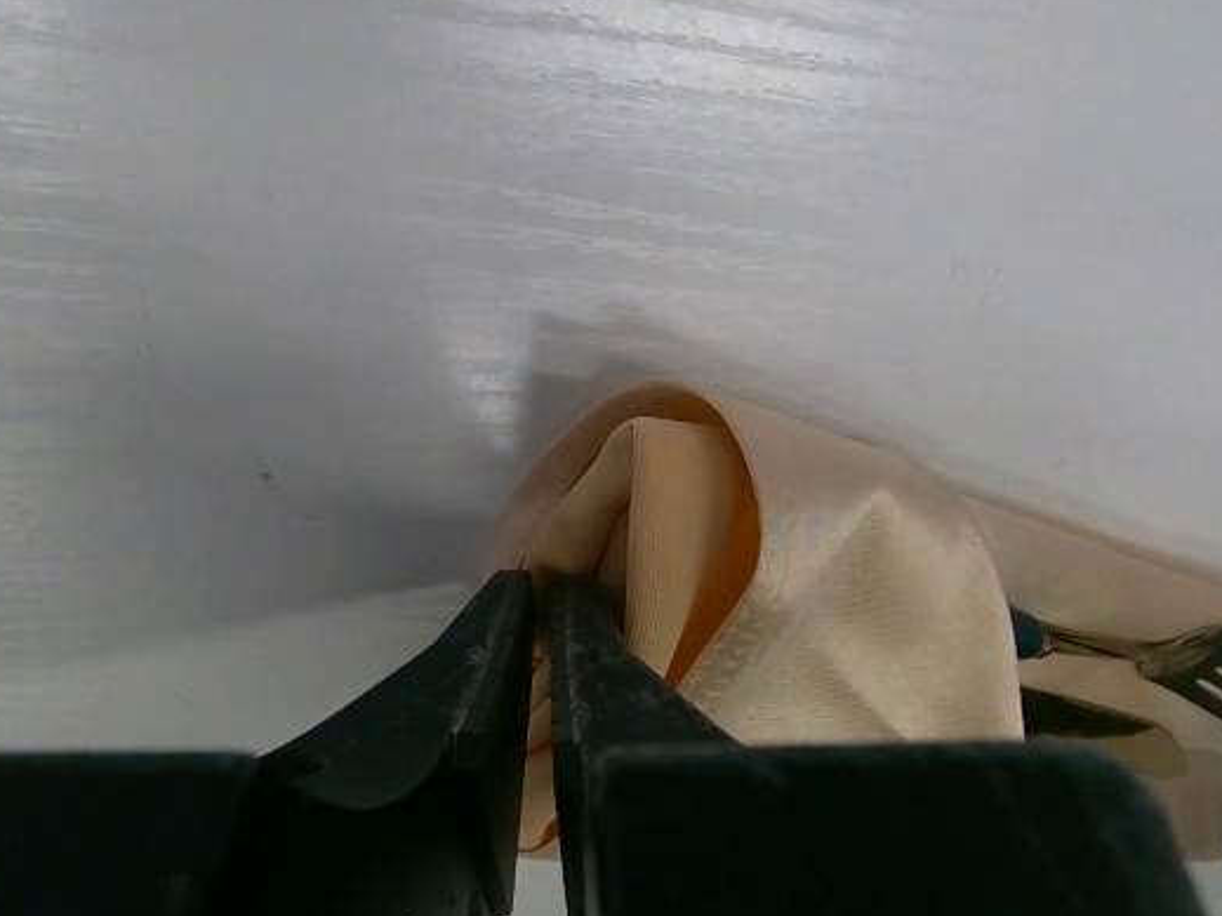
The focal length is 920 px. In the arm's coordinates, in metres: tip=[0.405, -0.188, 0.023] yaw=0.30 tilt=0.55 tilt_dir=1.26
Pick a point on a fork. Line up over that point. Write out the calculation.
Fork: pixel (1220, 669)
Going straight down, the gripper lands at: (523, 561)
Offset right in the image: about 0.167 m
Offset up in the image: about -0.055 m
Image right, in the arm's axes = (cos(yaw), sin(yaw)) = (cos(0.30), sin(0.30)) = (0.955, 0.296)
Image up, in the arm's axes = (-sin(yaw), cos(yaw)) = (-0.296, 0.955)
Move = offset right * image right + offset up * image up = 0.167 * (0.955, 0.296) + (-0.055) * (-0.296, 0.955) = (0.176, -0.003) m
Target = tip + move = (0.405, -0.188) + (0.176, -0.003) = (0.581, -0.191) m
Length of the move = sqrt(0.176^2 + (-0.003)^2) = 0.176 m
Lined up already (within 0.02 m)? 0.176 >= 0.02, so no
